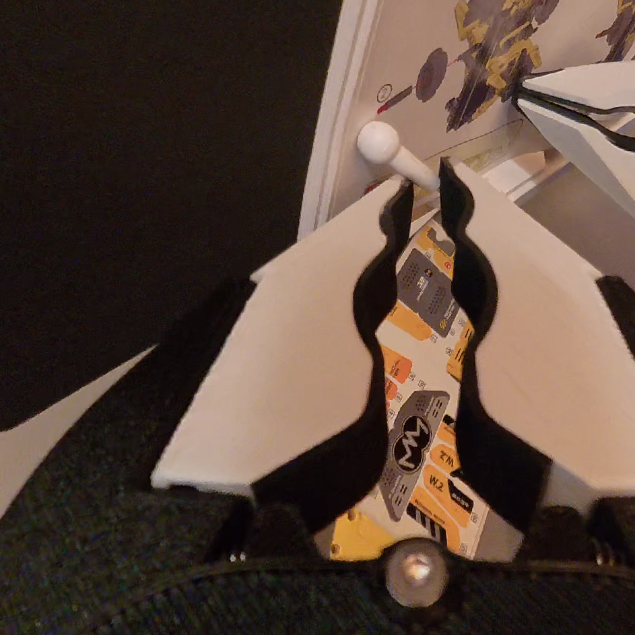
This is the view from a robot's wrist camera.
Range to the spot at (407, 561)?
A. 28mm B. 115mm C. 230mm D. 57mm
D.
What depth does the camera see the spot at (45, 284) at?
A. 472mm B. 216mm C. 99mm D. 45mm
C.
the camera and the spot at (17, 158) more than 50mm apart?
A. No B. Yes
B.
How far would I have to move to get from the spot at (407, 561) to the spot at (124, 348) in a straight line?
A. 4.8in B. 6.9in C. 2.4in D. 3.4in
D.
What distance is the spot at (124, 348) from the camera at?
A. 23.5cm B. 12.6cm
B.
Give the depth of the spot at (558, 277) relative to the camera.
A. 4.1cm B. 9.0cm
B.
